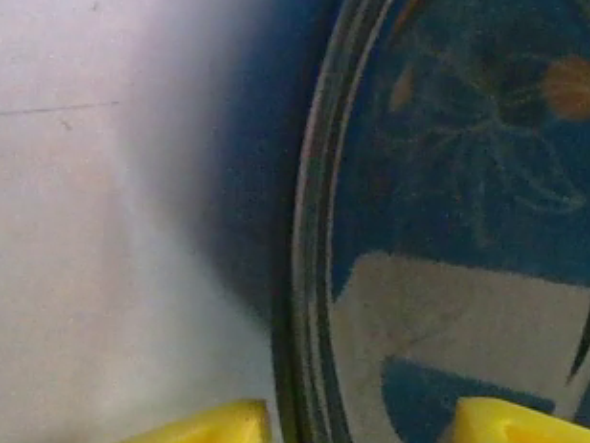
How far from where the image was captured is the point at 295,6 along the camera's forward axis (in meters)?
0.10

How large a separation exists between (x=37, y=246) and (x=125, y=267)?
0.01m

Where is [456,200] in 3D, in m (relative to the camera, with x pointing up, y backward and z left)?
(0.004, -0.124, -0.027)

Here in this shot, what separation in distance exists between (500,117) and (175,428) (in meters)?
0.08

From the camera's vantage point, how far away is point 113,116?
8.5 centimetres

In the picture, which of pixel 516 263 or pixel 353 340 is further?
pixel 516 263

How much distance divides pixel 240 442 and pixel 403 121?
5.3cm

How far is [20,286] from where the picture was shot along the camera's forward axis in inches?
3.15

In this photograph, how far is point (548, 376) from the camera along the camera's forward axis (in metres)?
0.15

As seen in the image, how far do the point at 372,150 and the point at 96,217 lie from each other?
4.0 centimetres

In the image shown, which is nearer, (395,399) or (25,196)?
(25,196)

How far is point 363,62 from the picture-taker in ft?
0.29

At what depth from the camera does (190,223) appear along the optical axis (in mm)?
94

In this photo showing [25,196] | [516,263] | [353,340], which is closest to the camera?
[25,196]

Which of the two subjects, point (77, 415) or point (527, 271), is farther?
point (527, 271)

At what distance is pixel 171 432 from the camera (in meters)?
0.08

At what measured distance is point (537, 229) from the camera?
14.4cm

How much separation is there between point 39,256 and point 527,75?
0.09m

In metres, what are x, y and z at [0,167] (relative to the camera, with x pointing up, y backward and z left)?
(0.005, -0.077, 0.029)

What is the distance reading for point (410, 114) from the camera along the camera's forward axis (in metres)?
0.11

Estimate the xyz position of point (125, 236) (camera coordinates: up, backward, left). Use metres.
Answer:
(-0.002, -0.088, 0.019)

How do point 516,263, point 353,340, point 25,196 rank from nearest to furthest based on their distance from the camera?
point 25,196
point 353,340
point 516,263
